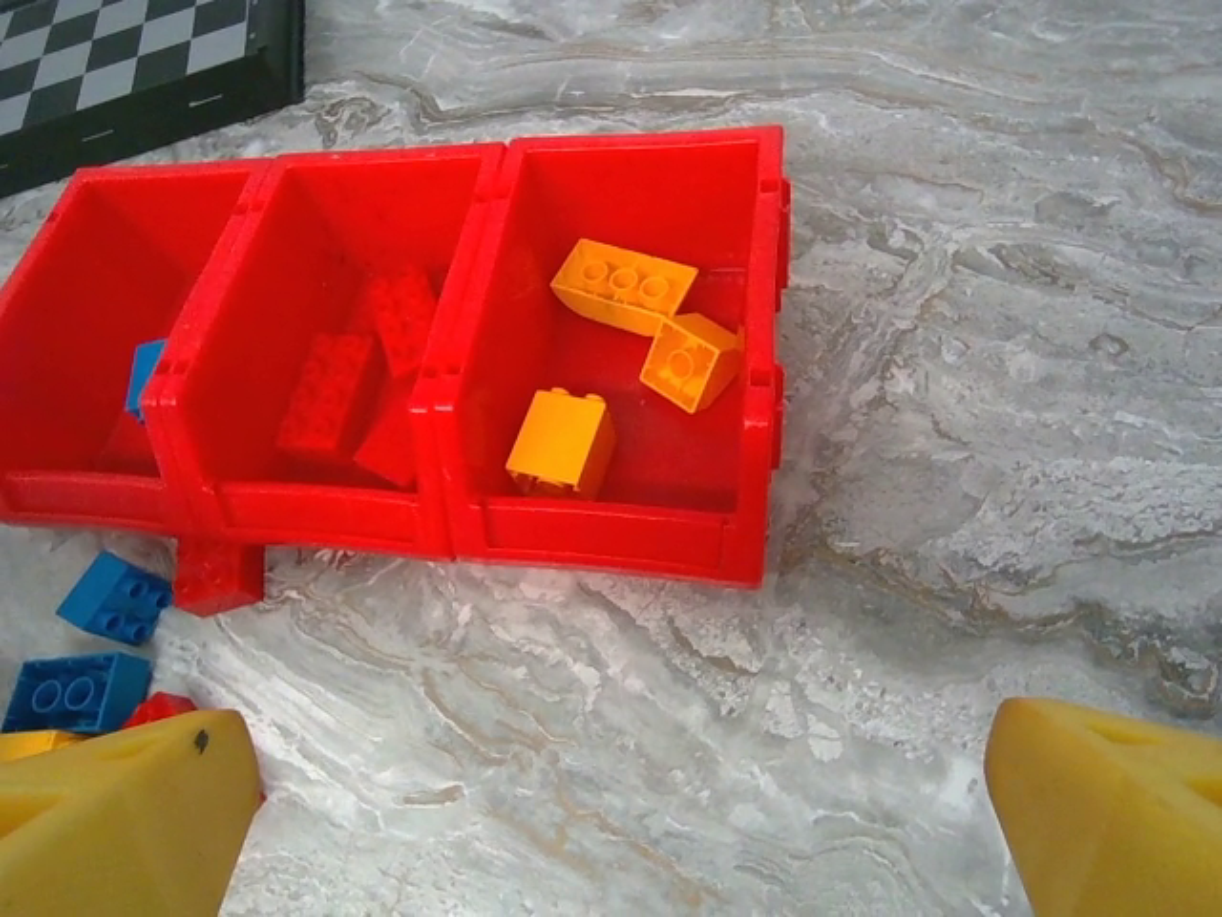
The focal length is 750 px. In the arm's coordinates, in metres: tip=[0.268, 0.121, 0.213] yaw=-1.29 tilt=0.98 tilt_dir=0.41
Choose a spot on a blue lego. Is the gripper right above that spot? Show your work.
Blue lego: at (86, 696)
Spot straight below the gripper: (733, 834)
Error right in the picture ≈ -0.268 m
Error up in the picture ≈ 0.059 m
Picture right, in the arm's axes = (cos(yaw), sin(yaw)) = (cos(-1.29), sin(-1.29)) = (0.277, -0.961)
Picture up, in the arm's axes = (-sin(yaw), cos(yaw)) = (0.961, 0.277)
Move = error right * picture right + error up * picture up = -0.268 * (0.277, -0.961) + 0.059 * (0.961, 0.277) = (-0.018, 0.274) m
New position = tip + move = (0.268, 0.121) + (-0.018, 0.274) = (0.250, 0.395) m
Distance to move = sqrt((-0.018)^2 + 0.274^2) = 0.275 m
Lined up (within 0.02 m)? 0.275 >= 0.02, so no
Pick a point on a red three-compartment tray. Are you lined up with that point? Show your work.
Red three-compartment tray: at (249, 258)
Spot straight below the gripper: (733, 834)
Error right in the picture ≈ -0.185 m
Error up in the picture ≈ 0.228 m
Picture right, in the arm's axes = (cos(yaw), sin(yaw)) = (cos(-1.29), sin(-1.29)) = (0.277, -0.961)
Picture up, in the arm's axes = (-sin(yaw), cos(yaw)) = (0.961, 0.277)
Move = error right * picture right + error up * picture up = -0.185 * (0.277, -0.961) + 0.228 * (0.961, 0.277) = (0.168, 0.241) m
New position = tip + move = (0.268, 0.121) + (0.168, 0.241) = (0.436, 0.362) m
Distance to move = sqrt(0.168^2 + 0.241^2) = 0.294 m
Lined up (within 0.02 m)? 0.294 >= 0.02, so no
